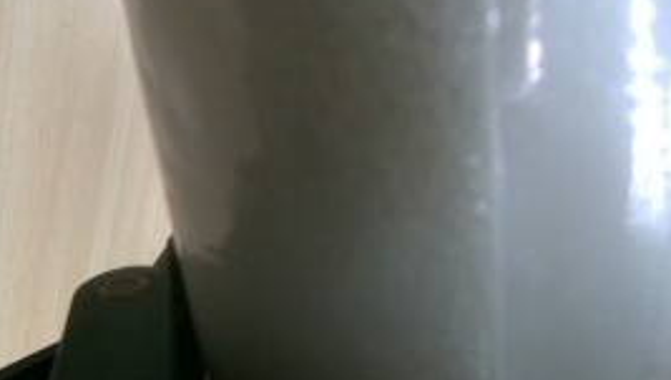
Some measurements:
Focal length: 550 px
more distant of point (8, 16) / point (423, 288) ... Point (8, 16).
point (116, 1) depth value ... 21 centimetres.
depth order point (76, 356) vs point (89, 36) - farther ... Point (89, 36).
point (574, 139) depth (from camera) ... 5 centimetres.
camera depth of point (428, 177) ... 5 centimetres.
